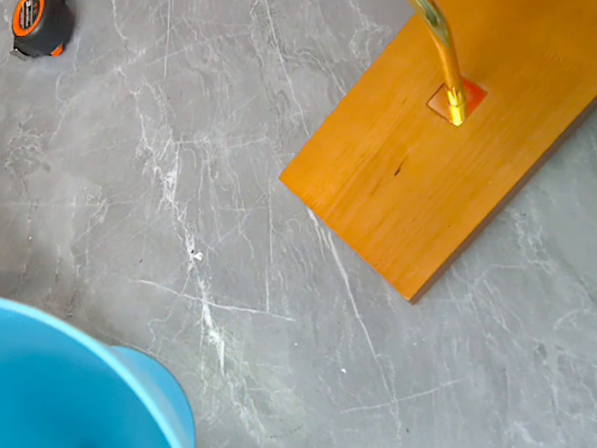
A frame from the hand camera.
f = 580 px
Operator: How far is the surface at (506,100) from me, looking through this camera? Measure in inches. Reply in plain English.
Robot: 14.5 inches.
Operator: Which is farther from the spot the photo was taken from, the surface at (273,15) or the surface at (377,344)? Reply in plain English.
Robot: The surface at (273,15), it's more distant.
Operator: What's the distance from my viewpoint to the surface at (382,244)? Measure in inches. Reply in plain English.
Robot: It's roughly 14.5 inches from the lens.
Operator: Say the depth of the surface at (475,313). Measure in inches. Reply in plain English.
Robot: I'd estimate 14.2 inches.
